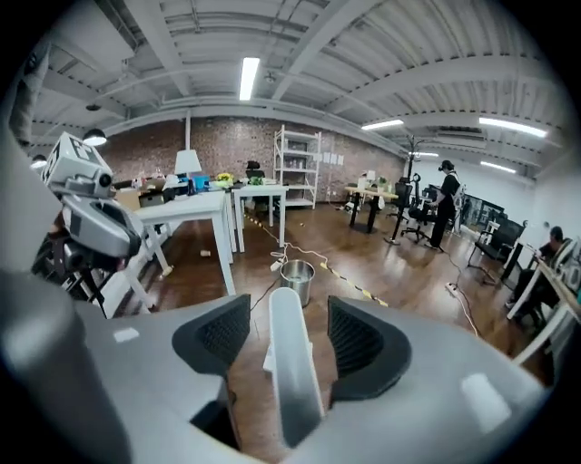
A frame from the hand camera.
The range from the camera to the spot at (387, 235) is 2.28 meters.
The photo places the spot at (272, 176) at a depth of 3.55 meters.
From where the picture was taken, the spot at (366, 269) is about 1.38 meters away.
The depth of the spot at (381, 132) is 3.88 meters.
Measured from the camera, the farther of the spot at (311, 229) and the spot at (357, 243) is the spot at (311, 229).
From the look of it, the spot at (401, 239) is 2.12 meters from the camera.
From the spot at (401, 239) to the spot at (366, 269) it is 1.46 meters.
